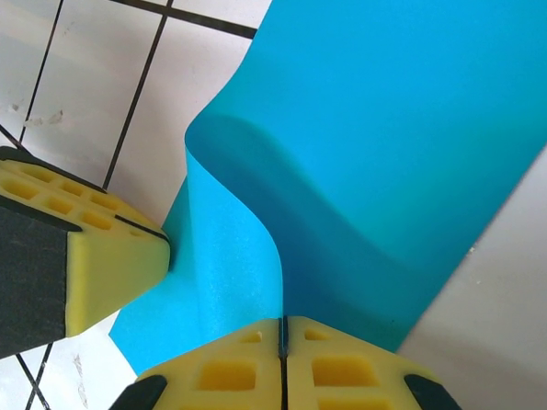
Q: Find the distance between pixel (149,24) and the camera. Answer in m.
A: 0.161 metres.
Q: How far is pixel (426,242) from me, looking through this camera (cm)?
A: 9.1 centimetres.
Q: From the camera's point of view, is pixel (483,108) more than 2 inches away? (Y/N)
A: Y.
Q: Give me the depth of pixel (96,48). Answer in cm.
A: 18.5 centimetres.
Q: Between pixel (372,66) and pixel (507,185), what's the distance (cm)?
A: 4.7 centimetres.
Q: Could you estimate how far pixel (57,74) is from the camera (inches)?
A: 8.1 inches.
